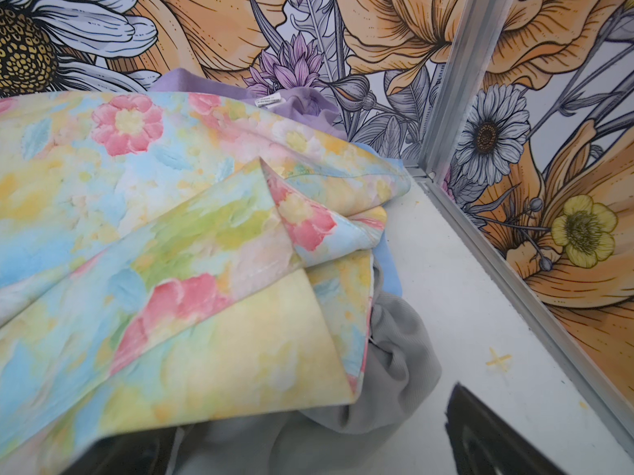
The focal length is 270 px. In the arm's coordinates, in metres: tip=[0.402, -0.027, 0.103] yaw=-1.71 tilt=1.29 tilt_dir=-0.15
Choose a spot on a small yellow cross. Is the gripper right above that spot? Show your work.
Small yellow cross: pixel (499, 360)
Spot straight below the gripper: (305, 456)
Error right in the image ≈ 0.151 m
Error up in the image ≈ 0.064 m
Image right, in the arm's axes = (cos(yaw), sin(yaw)) = (cos(-1.71), sin(-1.71)) = (-0.139, -0.990)
Image up, in the arm's axes = (-sin(yaw), cos(yaw)) = (0.990, -0.139)
Move = error right × image right + error up × image up = 0.151 × (-0.139, -0.990) + 0.064 × (0.990, -0.139) = (0.042, -0.158) m
New position = tip + move = (0.402, -0.027) + (0.042, -0.158) = (0.444, -0.185) m
Length of the move = √(0.042² + (-0.158)²) = 0.163 m
Lined up (within 0.02 m)? 0.163 ≥ 0.02, so no
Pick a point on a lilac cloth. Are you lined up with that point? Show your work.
Lilac cloth: pixel (307, 107)
Spot straight below the gripper: (305, 456)
Error right in the image ≈ -0.001 m
Error up in the image ≈ 0.304 m
Image right, in the arm's axes = (cos(yaw), sin(yaw)) = (cos(-1.71), sin(-1.71)) = (-0.139, -0.990)
Image up, in the arm's axes = (-sin(yaw), cos(yaw)) = (0.990, -0.139)
Move = error right × image right + error up × image up = -0.001 × (-0.139, -0.990) + 0.304 × (0.990, -0.139) = (0.301, -0.041) m
New position = tip + move = (0.402, -0.027) + (0.301, -0.041) = (0.703, -0.068) m
Length of the move = √(0.301² + (-0.041)²) = 0.304 m
Lined up (within 0.02 m)? 0.304 ≥ 0.02, so no
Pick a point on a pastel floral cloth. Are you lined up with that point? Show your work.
Pastel floral cloth: pixel (62, 329)
Spot straight below the gripper: (305, 456)
Error right in the image ≈ -0.108 m
Error up in the image ≈ 0.030 m
Image right, in the arm's axes = (cos(yaw), sin(yaw)) = (cos(-1.71), sin(-1.71)) = (-0.139, -0.990)
Image up, in the arm's axes = (-sin(yaw), cos(yaw)) = (0.990, -0.139)
Move = error right × image right + error up × image up = -0.108 × (-0.139, -0.990) + 0.030 × (0.990, -0.139) = (0.045, 0.103) m
New position = tip + move = (0.402, -0.027) + (0.045, 0.103) = (0.447, 0.076) m
Length of the move = √(0.045² + 0.103²) = 0.112 m
Lined up (within 0.02 m)? 0.112 ≥ 0.02, so no
